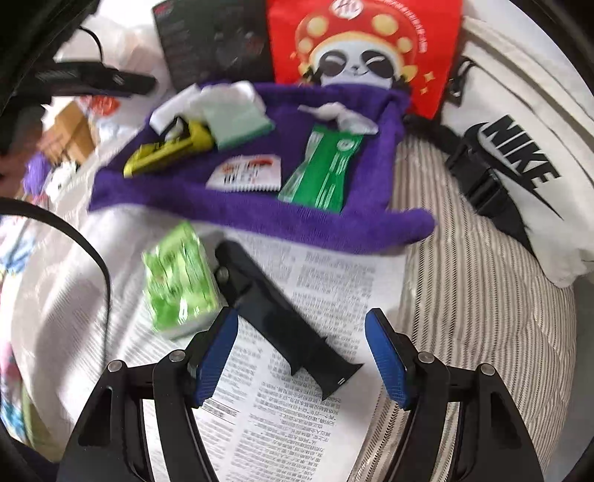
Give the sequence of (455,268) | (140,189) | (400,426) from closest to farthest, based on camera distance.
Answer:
(400,426) → (455,268) → (140,189)

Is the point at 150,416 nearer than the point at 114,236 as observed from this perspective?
Yes

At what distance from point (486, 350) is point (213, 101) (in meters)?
0.35

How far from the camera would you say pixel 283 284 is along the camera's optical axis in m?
0.16

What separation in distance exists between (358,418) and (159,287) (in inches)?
6.19

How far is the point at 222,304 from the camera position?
5.92 inches

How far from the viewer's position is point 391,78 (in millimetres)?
201

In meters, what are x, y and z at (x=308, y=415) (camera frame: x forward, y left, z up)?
(0.114, -0.004, -0.100)

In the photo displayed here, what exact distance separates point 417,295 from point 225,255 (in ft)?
0.48

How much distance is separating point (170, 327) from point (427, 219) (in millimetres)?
183

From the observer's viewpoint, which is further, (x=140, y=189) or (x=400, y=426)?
(x=140, y=189)

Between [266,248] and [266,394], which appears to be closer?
[266,394]

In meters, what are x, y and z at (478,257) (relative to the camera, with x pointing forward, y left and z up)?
(0.160, -0.157, -0.004)

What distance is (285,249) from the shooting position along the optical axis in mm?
170

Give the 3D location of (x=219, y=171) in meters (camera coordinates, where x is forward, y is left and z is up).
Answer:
(0.196, 0.077, 0.076)

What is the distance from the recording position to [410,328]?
137 mm

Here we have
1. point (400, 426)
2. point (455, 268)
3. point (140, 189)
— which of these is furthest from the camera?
point (140, 189)

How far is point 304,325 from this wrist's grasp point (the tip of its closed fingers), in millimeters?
16

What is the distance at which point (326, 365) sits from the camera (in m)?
0.13

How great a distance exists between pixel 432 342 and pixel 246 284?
0.449ft

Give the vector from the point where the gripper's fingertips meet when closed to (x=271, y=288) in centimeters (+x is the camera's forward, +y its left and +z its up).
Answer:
(2.6, 2.1, 1.1)

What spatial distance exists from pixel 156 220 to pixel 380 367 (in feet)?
0.73

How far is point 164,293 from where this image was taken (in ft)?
0.44

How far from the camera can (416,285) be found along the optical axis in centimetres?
15.1

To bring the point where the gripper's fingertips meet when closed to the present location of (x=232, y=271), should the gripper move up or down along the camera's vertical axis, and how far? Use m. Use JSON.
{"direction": "up", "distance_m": 0.022}

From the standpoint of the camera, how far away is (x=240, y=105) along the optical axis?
23.0cm

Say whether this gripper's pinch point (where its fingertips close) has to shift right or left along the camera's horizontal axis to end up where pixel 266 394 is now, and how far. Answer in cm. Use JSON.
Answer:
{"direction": "left", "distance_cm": 2.3}
